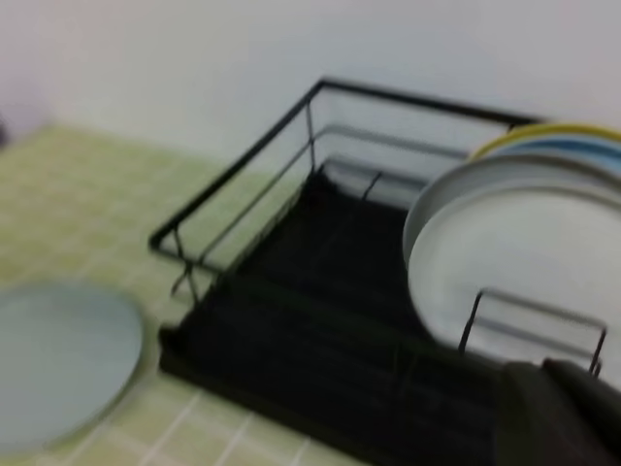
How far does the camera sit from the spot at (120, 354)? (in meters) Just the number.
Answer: 0.482
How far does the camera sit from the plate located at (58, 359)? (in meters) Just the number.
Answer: 0.481
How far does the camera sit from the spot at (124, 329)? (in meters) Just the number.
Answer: 0.502
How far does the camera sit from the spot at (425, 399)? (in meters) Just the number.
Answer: 0.438
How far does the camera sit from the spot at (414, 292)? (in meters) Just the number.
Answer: 0.429
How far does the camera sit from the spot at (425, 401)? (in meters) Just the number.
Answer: 0.436
